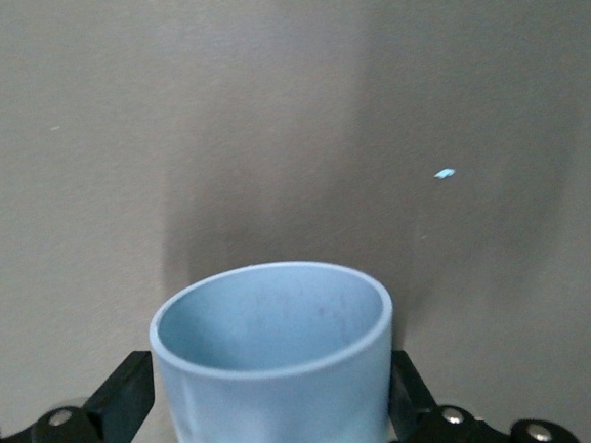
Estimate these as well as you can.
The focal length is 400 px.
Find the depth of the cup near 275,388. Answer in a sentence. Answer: The distance from the camera to the cup near 275,388 is 4.1 in.
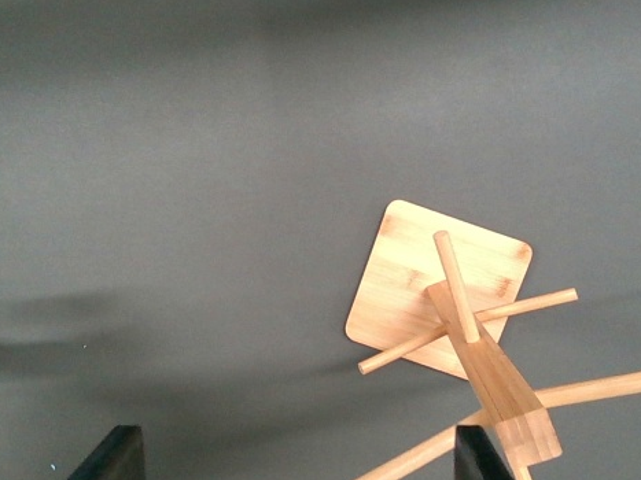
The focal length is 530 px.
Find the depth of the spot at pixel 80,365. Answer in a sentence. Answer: The distance from the camera to the spot at pixel 80,365 is 24.5 in.
